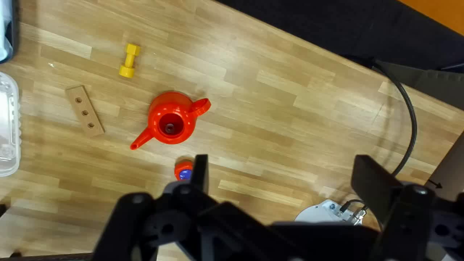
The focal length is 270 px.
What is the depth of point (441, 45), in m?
1.721
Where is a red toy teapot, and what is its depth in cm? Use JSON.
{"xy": [172, 107], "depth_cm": 54.1}
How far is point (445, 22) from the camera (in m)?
1.628
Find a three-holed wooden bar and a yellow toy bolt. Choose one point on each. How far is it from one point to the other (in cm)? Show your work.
Three-holed wooden bar: pixel (83, 106), depth ≈ 58.4 cm
Yellow toy bolt: pixel (129, 59), depth ≈ 54.7 cm
Difference in the image plane ≈ 14.8 cm
Depth difference = 58.4 - 54.7 = 3.7 cm
Straight-line distance = sqrt(difference in the image plane^2 + depth difference^2) = sqrt(14.8^2 + 3.7^2) = 15.3 cm
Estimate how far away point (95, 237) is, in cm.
73.4
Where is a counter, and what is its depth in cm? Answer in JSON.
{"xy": [272, 119], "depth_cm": 66.8}
